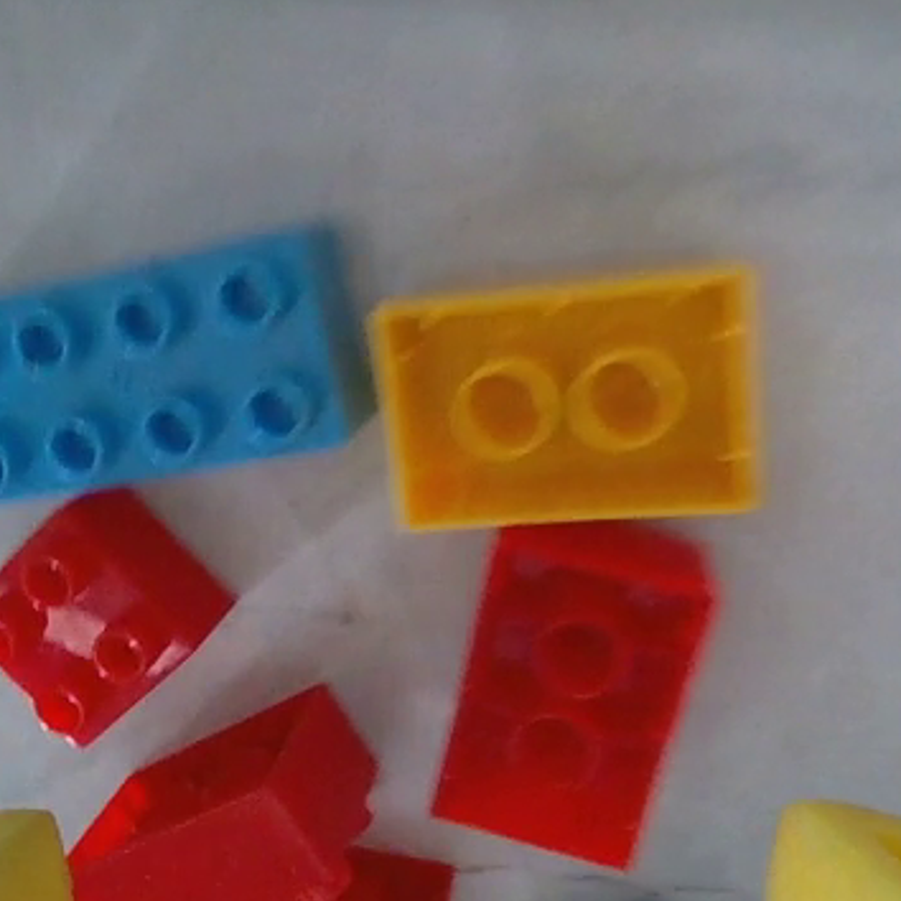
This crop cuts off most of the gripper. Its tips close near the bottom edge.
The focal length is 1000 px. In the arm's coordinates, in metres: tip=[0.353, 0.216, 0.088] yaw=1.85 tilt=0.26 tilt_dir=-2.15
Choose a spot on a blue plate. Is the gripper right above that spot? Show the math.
Blue plate: at (143, 362)
Going straight down, the gripper lands at: (476, 624)
Error right in the image ~ -0.048 m
Error up in the image ~ 0.038 m
Image right, in the arm's axes = (cos(yaw), sin(yaw)) = (cos(1.85), sin(1.85)) = (-0.276, 0.961)
Image up, in the arm's axes = (-sin(yaw), cos(yaw)) = (-0.961, -0.276)
Move = error right * image right + error up * image up = -0.048 * (-0.276, 0.961) + 0.038 * (-0.961, -0.276) = (-0.023, -0.057) m
Target = tip + move = (0.353, 0.216) + (-0.023, -0.057) = (0.330, 0.159) m
Distance to move = sqrt((-0.023)**2 + (-0.057)**2) = 0.061 m
Lined up (within 0.02 m)? 0.061 >= 0.02, so no
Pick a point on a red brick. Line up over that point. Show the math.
Red brick: at (573, 685)
Going straight down, the gripper lands at: (476, 624)
Error right in the image ~ 0.015 m
Error up in the image ~ -0.007 m
Image right, in the arm's axes = (cos(yaw), sin(yaw)) = (cos(1.85), sin(1.85)) = (-0.276, 0.961)
Image up, in the arm's axes = (-sin(yaw), cos(yaw)) = (-0.961, -0.276)
Move = error right * image right + error up * image up = 0.015 * (-0.276, 0.961) + (-0.007) * (-0.961, -0.276) = (0.003, 0.016) m
Target = tip + move = (0.353, 0.216) + (0.003, 0.016) = (0.356, 0.232) m
Distance to move = sqrt(0.003**2 + 0.016**2) = 0.016 m
Lined up to begin with (within 0.02 m)? 0.016 < 0.02, so yes
